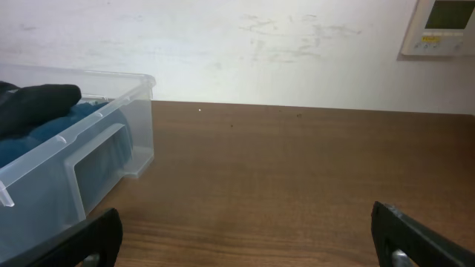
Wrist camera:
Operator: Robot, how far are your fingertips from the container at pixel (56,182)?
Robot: 8.3 inches
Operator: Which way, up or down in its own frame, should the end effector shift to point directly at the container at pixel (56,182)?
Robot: down
